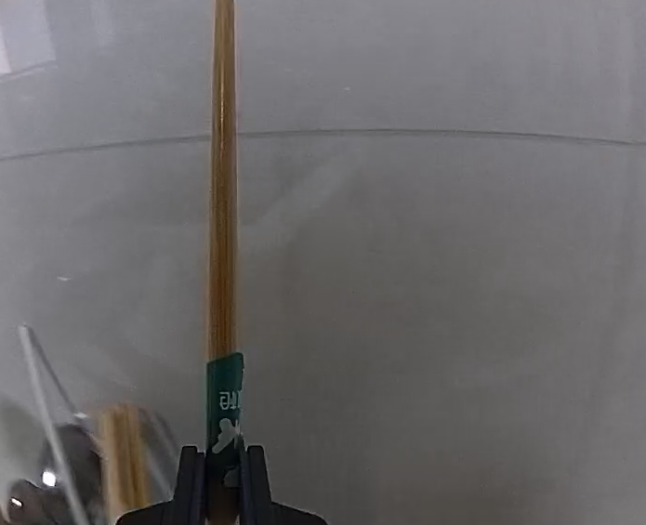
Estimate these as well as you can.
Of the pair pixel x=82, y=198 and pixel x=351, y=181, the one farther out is pixel x=82, y=198.
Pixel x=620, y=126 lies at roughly 153 millimeters from the camera.
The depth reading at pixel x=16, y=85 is 212 millimeters.
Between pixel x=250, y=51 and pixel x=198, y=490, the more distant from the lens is pixel x=250, y=51.
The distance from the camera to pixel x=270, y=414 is 249 millimeters.
